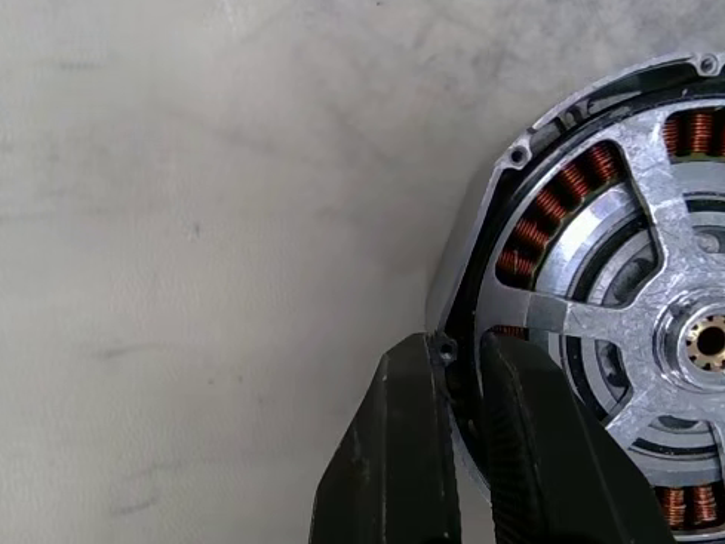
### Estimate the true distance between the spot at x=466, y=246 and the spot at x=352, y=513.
4.9 cm.

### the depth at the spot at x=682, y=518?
10.0 cm.

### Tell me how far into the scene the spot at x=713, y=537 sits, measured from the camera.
9.8 cm.

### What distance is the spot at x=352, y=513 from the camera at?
6.1 cm.

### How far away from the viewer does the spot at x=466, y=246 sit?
9.6 cm.

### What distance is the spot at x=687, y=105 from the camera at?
9.2 cm.

